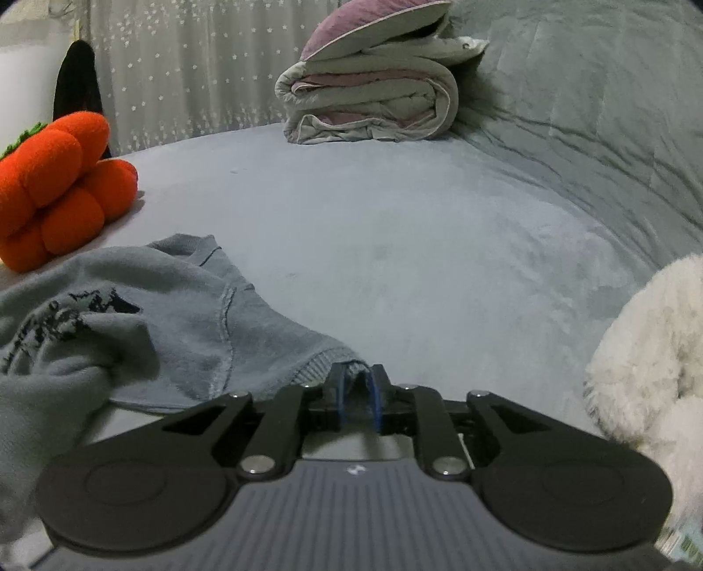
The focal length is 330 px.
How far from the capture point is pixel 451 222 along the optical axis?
14.18 inches

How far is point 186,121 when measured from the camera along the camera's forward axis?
5.340ft

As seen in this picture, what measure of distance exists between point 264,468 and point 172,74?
223.4 centimetres

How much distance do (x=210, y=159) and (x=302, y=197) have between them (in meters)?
0.437

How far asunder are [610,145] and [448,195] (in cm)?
29.6

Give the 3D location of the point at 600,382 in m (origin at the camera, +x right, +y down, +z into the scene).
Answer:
(0.156, 0.058, 0.159)

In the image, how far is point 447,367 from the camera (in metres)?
0.202

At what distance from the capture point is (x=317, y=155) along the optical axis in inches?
25.56

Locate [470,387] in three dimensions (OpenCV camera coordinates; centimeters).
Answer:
(7.1, 5.9, 18.8)

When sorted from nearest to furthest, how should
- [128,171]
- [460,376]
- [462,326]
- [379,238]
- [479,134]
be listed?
[460,376] < [462,326] < [379,238] < [128,171] < [479,134]

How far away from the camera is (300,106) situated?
28.50 inches

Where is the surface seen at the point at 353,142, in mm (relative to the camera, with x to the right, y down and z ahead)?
(-6, -369, 747)

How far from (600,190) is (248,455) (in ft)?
1.778

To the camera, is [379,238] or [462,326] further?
[379,238]

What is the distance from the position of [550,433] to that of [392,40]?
0.869 m

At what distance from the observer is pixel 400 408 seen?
9.0cm

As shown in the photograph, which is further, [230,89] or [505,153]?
[230,89]

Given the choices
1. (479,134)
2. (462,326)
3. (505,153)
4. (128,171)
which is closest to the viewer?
(462,326)

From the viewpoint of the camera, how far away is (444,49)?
672 millimetres

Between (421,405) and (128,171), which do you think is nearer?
(421,405)

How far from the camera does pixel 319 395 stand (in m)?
0.098

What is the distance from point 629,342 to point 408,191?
0.353m

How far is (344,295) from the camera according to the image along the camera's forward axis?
26.3 centimetres
